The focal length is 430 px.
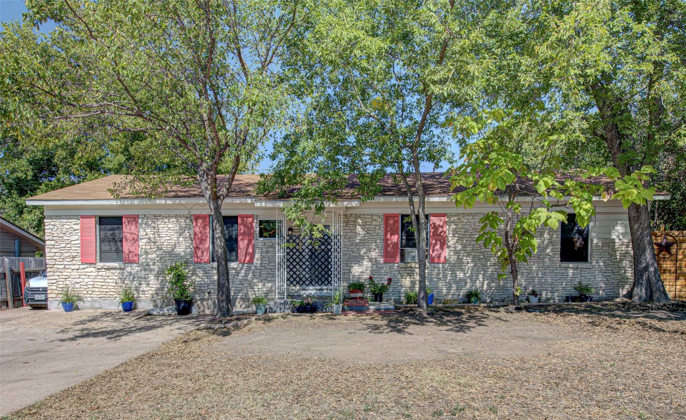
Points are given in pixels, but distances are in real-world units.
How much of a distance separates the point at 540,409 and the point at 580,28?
293 inches

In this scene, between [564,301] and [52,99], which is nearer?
[52,99]

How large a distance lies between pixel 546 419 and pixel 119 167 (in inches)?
789

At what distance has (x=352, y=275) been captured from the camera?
39.5 ft

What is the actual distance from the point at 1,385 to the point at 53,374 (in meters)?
0.64

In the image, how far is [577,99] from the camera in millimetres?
9375

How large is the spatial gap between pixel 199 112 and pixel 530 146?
439 inches

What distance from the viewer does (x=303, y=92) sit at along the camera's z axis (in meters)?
9.67

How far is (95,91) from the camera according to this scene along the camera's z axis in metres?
9.21

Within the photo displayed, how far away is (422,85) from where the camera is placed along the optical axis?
9.50 metres

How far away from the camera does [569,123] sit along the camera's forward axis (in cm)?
953

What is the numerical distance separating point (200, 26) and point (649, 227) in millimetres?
11947

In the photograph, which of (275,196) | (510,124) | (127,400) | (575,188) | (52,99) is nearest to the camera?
(575,188)

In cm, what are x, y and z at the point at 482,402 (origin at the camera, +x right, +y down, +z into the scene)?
(156, 217, 489)

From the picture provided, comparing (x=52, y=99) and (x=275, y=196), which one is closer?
(x=52, y=99)

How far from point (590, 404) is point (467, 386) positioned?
1.33 meters

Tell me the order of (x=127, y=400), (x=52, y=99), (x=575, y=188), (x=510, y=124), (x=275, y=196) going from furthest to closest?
(x=275, y=196), (x=52, y=99), (x=510, y=124), (x=127, y=400), (x=575, y=188)

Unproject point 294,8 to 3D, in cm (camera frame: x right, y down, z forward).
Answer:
(-102, -427, 920)

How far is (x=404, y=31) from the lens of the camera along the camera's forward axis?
9398mm

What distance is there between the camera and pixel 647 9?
10.2 metres

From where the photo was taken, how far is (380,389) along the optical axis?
5.35m

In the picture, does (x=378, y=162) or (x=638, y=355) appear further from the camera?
(x=378, y=162)

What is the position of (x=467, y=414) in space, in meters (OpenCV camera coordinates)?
(1.32, 2.16, 4.60)
